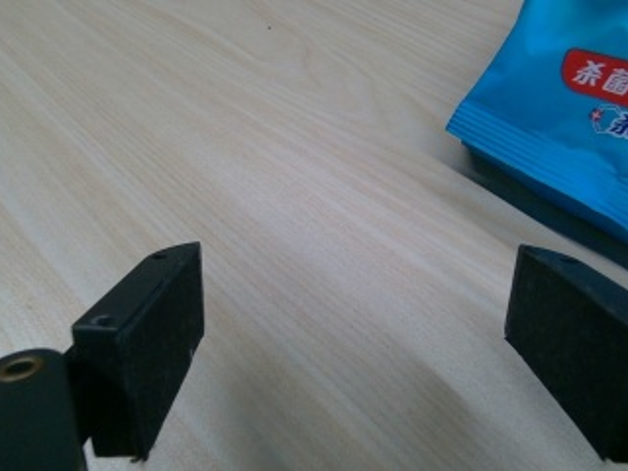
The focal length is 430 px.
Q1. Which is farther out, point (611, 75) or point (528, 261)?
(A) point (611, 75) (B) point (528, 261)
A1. A

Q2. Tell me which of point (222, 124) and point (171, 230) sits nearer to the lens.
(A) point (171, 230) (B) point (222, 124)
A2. A

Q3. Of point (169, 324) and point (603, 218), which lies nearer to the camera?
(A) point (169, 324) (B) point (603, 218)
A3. A

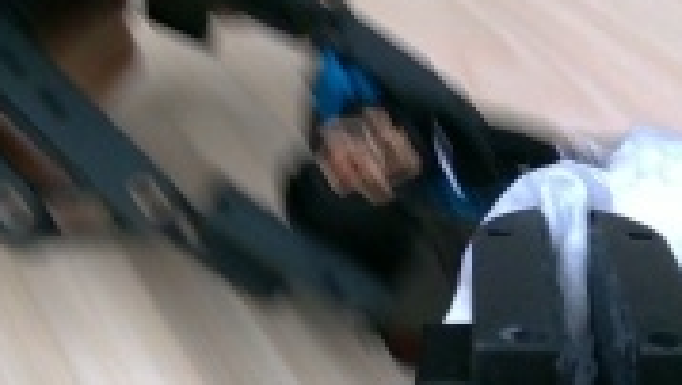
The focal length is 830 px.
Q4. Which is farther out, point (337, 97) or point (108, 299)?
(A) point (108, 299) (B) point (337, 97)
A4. A

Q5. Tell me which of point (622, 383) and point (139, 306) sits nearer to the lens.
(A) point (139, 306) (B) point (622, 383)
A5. B

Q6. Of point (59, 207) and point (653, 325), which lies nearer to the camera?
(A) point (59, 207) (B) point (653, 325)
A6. B

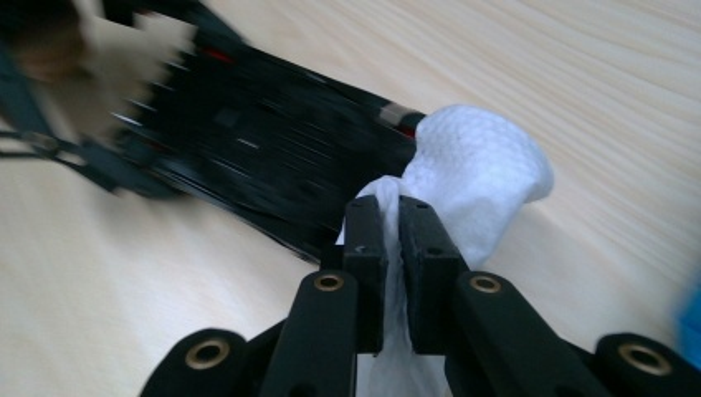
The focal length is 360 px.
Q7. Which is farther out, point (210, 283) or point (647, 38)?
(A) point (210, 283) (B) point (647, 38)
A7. B

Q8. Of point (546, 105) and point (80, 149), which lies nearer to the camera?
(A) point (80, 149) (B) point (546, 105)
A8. A

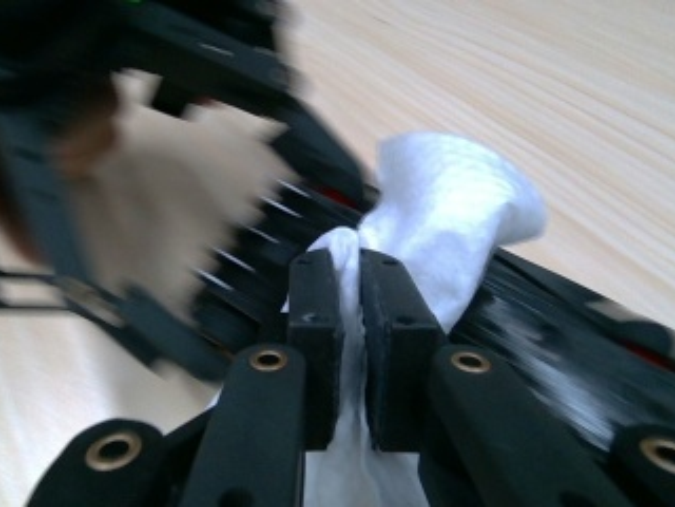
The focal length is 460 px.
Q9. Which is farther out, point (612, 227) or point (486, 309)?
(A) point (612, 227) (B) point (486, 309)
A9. A

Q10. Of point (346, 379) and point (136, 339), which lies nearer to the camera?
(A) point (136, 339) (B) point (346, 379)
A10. B

